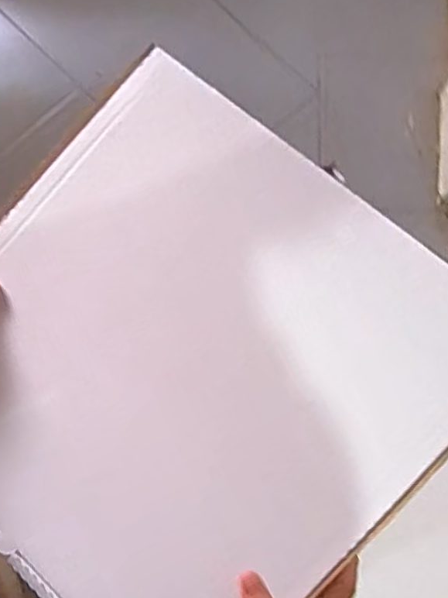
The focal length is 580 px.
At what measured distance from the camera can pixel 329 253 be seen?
1.432ft

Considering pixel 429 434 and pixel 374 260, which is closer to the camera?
pixel 429 434

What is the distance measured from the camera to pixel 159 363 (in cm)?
43.8

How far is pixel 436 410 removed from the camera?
39.6cm

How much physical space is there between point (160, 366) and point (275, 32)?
1714 mm

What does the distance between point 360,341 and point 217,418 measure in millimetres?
117

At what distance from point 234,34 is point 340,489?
1.463 meters

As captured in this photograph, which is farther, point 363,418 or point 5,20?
point 5,20

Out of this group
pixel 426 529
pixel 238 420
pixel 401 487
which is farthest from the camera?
pixel 426 529

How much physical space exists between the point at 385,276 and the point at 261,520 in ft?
0.634

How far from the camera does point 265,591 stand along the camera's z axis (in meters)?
0.339

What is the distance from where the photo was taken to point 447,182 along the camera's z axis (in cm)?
152.1

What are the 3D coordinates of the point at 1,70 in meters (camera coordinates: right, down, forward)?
(-0.621, -0.609, 1.694)

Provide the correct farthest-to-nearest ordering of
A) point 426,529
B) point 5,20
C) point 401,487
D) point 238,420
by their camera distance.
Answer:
1. point 5,20
2. point 426,529
3. point 238,420
4. point 401,487

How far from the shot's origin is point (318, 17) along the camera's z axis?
6.332ft

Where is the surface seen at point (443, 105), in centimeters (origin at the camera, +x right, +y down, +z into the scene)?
(54.0, -45.7, 162.7)

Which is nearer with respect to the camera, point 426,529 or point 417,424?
point 417,424

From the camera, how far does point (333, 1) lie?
1.938 m

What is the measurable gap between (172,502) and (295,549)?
9.4 centimetres

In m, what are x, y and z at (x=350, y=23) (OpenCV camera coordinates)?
(0.354, -0.767, 1.910)

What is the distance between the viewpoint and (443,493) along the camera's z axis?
46.41 inches

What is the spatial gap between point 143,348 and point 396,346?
0.603 feet

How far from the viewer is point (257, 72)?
157.4 cm
